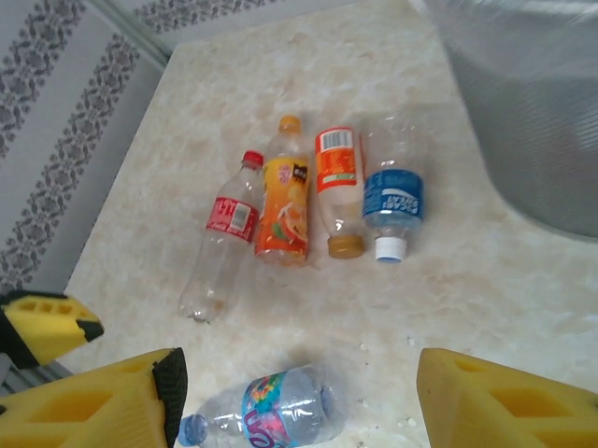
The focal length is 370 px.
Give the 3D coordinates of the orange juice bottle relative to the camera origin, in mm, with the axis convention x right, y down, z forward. (-20, 17, 417)
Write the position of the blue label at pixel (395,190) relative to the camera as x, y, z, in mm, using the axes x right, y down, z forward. (95, -37, 362)
